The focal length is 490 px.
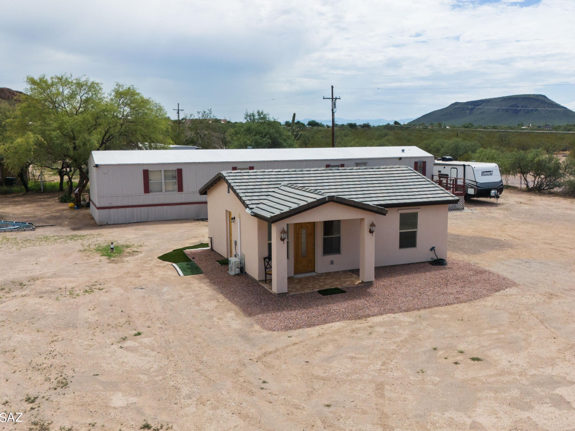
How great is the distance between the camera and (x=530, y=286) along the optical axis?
12.9 meters

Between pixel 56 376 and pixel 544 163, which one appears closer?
pixel 56 376

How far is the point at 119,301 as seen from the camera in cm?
1232

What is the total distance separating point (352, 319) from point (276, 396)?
11.9 ft

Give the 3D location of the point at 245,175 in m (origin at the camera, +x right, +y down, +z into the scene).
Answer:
(-1.28, -1.24, 15.27)

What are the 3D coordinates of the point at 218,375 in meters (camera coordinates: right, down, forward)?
(-1.15, 2.70, 8.44)

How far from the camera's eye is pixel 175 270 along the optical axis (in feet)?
49.9

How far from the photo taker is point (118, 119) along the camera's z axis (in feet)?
97.4

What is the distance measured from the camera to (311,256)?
14.2 m

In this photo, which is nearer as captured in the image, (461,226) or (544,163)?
(461,226)

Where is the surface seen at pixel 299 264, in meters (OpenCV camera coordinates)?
(0.36, 1.41, 14.09)

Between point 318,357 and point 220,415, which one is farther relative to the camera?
point 318,357

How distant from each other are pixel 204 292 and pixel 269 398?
5748 millimetres

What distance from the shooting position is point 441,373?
27.0 ft

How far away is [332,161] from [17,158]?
16.0 metres

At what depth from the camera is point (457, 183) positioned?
29.3m

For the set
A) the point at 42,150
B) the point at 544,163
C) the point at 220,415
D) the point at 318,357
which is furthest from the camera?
the point at 544,163

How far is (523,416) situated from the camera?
6.80 m

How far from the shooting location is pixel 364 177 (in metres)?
16.0

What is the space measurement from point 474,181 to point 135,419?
25.5 metres

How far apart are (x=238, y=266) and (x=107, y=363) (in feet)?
19.5

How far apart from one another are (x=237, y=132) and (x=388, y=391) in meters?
46.9

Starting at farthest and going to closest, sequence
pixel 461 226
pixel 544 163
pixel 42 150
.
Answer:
pixel 544 163
pixel 42 150
pixel 461 226
